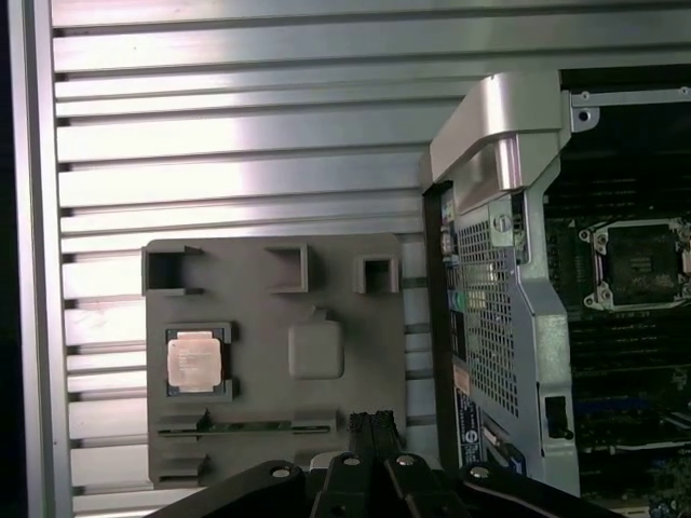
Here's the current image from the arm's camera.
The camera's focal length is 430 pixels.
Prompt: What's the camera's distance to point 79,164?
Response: 0.371 meters

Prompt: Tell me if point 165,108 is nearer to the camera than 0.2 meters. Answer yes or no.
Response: no

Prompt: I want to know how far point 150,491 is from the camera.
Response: 0.362 meters

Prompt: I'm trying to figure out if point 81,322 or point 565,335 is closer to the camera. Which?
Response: point 565,335

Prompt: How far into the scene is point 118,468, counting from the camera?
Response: 0.362 meters

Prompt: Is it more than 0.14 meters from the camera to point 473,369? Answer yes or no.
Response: yes

